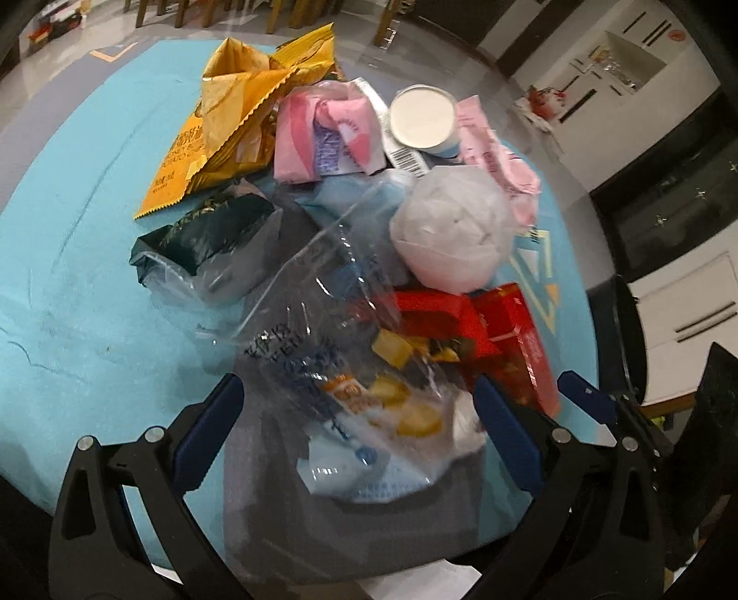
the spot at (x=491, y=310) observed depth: 147 millimeters
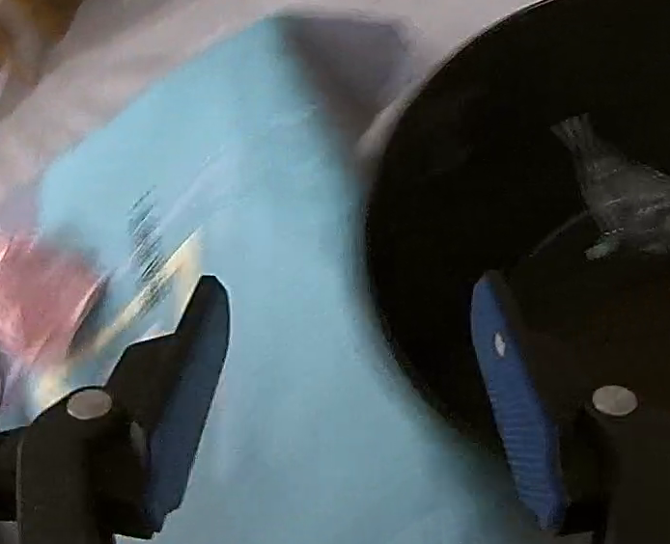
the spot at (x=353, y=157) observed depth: 337 millimeters
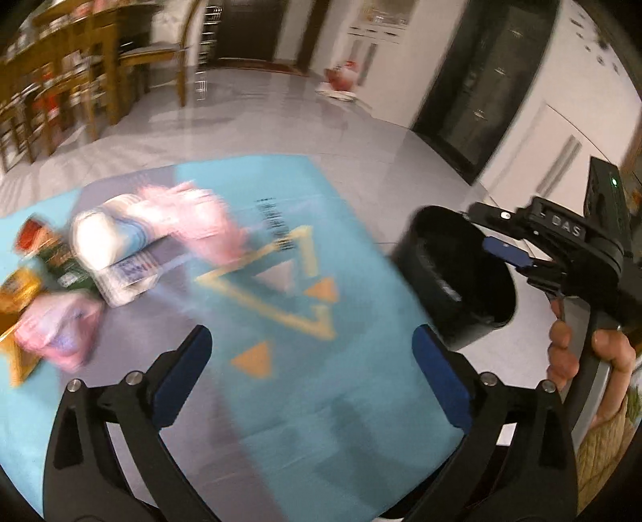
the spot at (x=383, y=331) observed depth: 238 millimeters
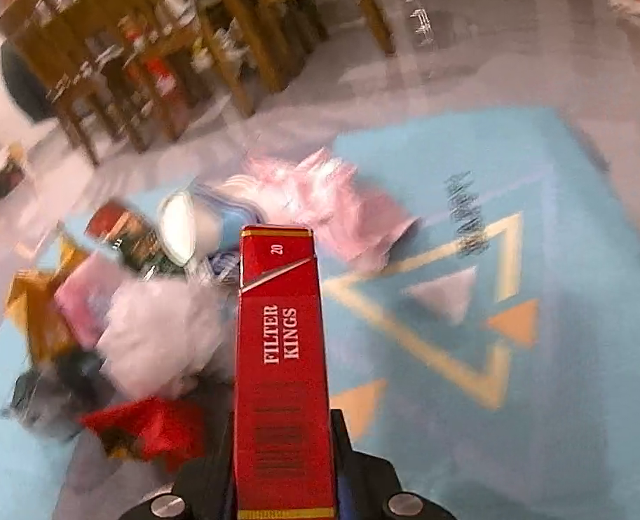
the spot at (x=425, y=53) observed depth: 1528 millimeters
